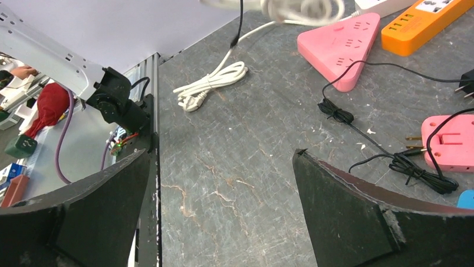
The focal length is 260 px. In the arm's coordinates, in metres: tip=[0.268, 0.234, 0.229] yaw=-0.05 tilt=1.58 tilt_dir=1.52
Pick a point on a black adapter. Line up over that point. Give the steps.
Black adapter: pixel (466, 85)
Where the gripper would land: (302, 247)
Error right in the image ~ 0.232 m
Error up in the image ~ 0.151 m
Image right, in the arm's axes = (cos(yaw), sin(yaw)) = (cos(-0.05), sin(-0.05)) = (0.999, -0.050)
Image up, in the arm's axes = (-sin(yaw), cos(yaw)) = (0.050, 0.999)
Move = error right * image right + error up * image up = 0.232 * (0.999, -0.050) + 0.151 * (0.050, 0.999) = (0.239, 0.139) m
Goal = tip + move = (0.268, 0.234) + (0.239, 0.139) = (0.507, 0.373) m
Length of the move = sqrt(0.239**2 + 0.139**2) = 0.276 m
Lined up before moving (within 0.02 m)? 0.276 >= 0.02, so no
